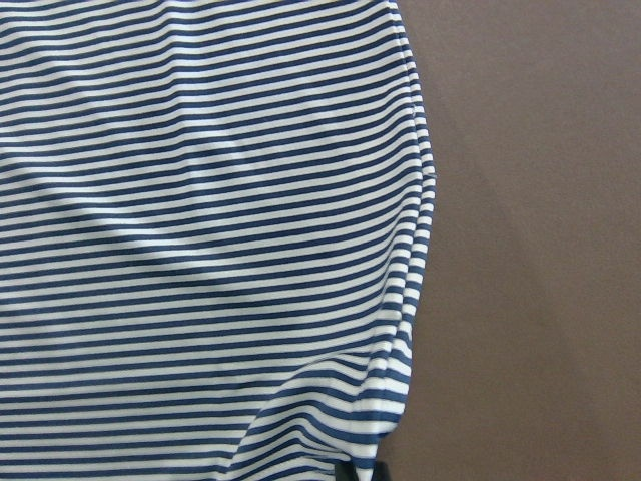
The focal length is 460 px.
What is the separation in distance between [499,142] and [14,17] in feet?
0.86

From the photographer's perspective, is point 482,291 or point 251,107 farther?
point 251,107

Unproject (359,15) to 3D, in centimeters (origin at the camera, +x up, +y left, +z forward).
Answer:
(11.0, -1.8, 22.8)

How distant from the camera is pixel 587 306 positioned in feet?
0.66

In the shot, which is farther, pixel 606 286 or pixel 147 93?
pixel 147 93

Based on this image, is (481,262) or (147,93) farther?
(147,93)

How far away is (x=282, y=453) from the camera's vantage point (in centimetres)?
19.0

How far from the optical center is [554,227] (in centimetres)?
20.6

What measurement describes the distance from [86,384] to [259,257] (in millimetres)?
103

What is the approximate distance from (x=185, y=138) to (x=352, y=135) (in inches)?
3.28

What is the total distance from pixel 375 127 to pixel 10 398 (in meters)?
0.22

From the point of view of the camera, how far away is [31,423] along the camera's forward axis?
0.22 metres

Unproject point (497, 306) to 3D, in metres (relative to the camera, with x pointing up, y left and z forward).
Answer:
(-0.030, -0.078, 0.206)

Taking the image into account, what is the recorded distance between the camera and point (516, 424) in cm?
20.1

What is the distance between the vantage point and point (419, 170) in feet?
0.70

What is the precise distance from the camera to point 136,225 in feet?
0.75

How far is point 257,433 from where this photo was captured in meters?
0.20

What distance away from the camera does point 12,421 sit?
223mm

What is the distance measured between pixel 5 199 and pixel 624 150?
0.30 m

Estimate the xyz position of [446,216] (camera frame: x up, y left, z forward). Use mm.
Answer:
(10, -57, 212)

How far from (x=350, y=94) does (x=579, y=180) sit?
0.11m
